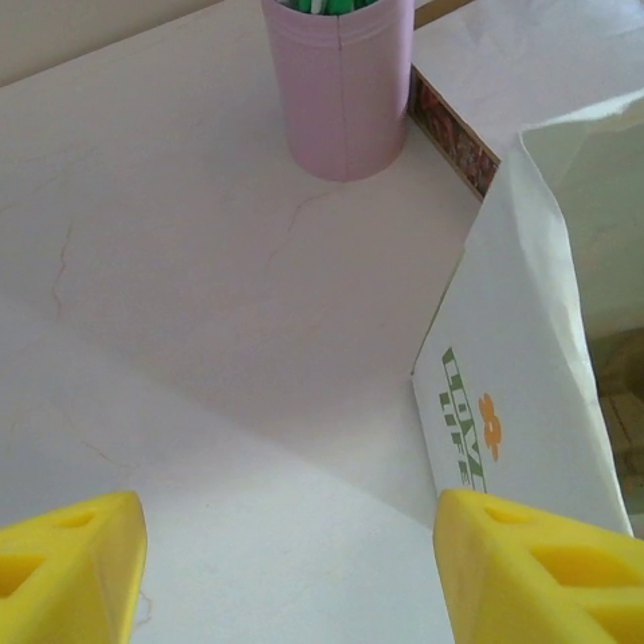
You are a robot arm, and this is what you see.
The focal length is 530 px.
<question>What's the approach-axis offset to the pink cup @ (342, 66) from the fingertips in centimeters?</question>
<answer>31.6 centimetres along the approach axis.</answer>
<question>The pink cup @ (342, 66) — how much sideways and how much up or down to line up in centimeters?</question>
<answer>Adjust 3.8 centimetres right and 7.4 centimetres up.</answer>
